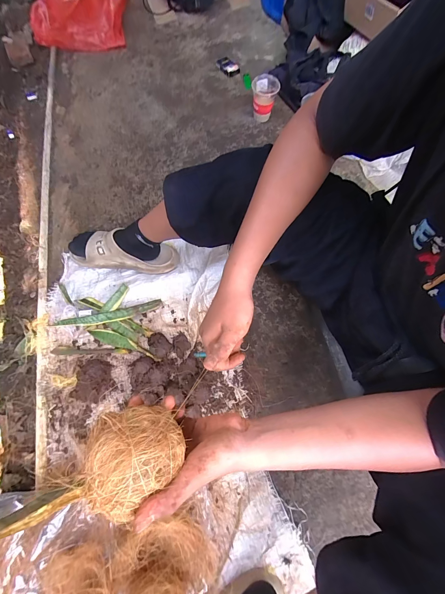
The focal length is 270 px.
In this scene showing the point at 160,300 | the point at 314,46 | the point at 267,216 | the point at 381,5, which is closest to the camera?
the point at 267,216

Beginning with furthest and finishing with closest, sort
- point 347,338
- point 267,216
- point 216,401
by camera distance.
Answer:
point 216,401, point 347,338, point 267,216

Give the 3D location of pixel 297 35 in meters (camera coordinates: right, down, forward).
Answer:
(0.308, -1.070, 1.122)

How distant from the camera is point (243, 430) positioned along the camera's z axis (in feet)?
0.958

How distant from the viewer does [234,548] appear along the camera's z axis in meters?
0.533

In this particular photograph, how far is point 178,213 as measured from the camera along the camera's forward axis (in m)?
0.506

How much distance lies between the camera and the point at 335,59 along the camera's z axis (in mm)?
1059

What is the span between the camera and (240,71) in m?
1.167

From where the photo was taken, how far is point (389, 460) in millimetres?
296

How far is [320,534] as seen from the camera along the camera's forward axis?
1.802ft

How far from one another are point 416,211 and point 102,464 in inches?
14.85

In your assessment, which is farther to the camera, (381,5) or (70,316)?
(381,5)

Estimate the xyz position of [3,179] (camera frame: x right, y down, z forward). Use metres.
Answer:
(-0.697, -0.373, 0.874)

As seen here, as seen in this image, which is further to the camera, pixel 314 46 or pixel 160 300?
pixel 314 46

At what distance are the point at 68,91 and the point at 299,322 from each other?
1171 mm

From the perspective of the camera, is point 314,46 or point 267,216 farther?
point 314,46

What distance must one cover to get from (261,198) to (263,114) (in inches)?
33.84

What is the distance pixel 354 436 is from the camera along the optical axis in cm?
29.4

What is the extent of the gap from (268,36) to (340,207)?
1.355m

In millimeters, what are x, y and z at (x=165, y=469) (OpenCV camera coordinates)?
(-48, 147, 235)

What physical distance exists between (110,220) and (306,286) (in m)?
0.634

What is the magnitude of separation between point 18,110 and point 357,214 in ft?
3.922

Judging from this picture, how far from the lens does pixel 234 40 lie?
128.7 cm
